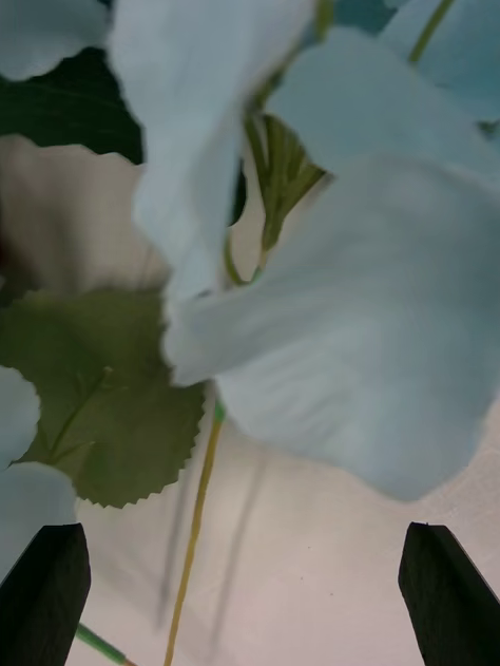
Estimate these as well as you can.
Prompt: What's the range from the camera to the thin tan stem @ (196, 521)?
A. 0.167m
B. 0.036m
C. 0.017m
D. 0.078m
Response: A. 0.167m

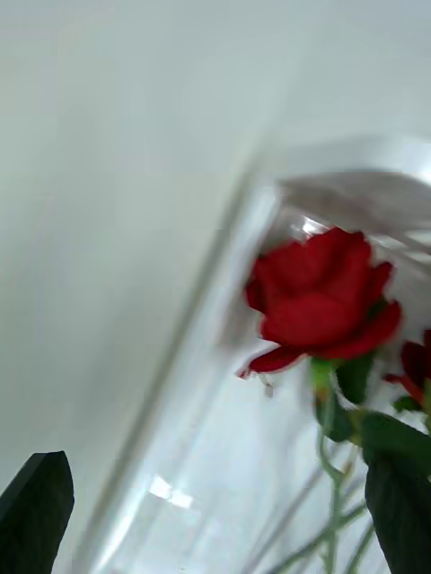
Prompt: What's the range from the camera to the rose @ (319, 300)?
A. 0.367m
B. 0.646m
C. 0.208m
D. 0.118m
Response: C. 0.208m

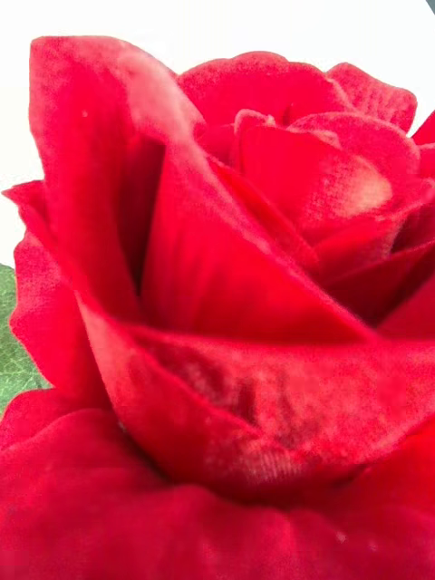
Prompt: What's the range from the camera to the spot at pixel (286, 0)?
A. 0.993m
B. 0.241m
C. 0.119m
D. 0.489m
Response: B. 0.241m

